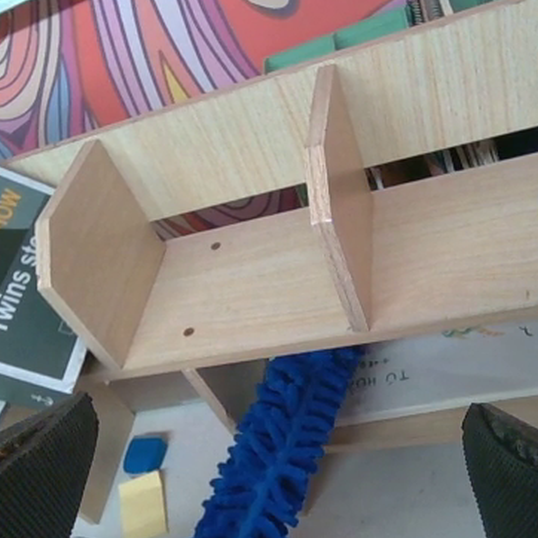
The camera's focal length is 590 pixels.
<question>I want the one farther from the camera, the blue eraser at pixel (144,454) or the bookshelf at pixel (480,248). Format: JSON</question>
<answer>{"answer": "blue eraser"}</answer>
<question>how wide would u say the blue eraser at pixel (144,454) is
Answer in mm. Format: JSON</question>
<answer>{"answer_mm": 49}</answer>
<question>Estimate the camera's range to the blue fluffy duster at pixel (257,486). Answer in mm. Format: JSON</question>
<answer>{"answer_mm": 382}</answer>
